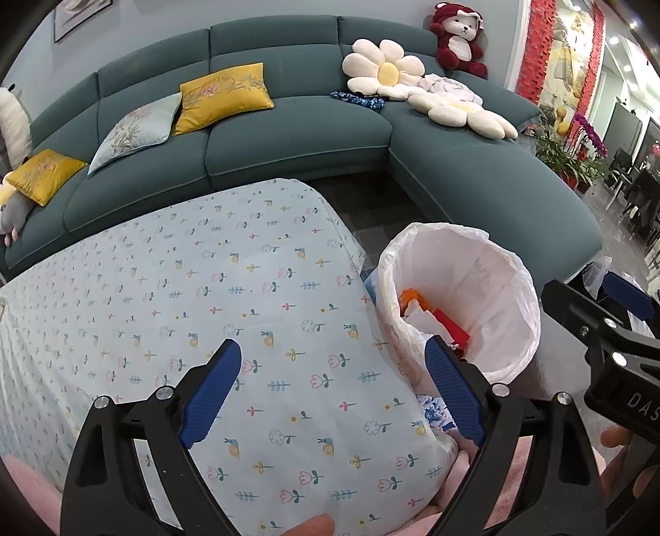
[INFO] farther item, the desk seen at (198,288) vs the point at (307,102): point at (307,102)
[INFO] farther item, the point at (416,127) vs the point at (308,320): point at (416,127)
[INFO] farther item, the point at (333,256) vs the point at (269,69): point at (269,69)
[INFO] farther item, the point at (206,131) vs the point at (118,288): point at (206,131)
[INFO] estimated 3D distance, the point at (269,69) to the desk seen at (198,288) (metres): 1.226
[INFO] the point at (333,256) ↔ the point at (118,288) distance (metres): 0.364
